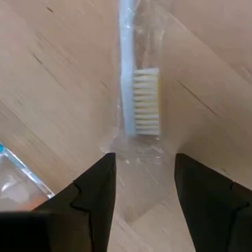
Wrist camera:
**Where does the wrapped toothbrush at pixel column 138, row 98 lie vertically with respect to the gripper's line of approach, according to the wrist camera in mm?**
up 31mm

**How much left-right adjustment before the fingers are lined up with the wrapped toothbrush at pixel column 138, row 98 in mm?**
left 5mm

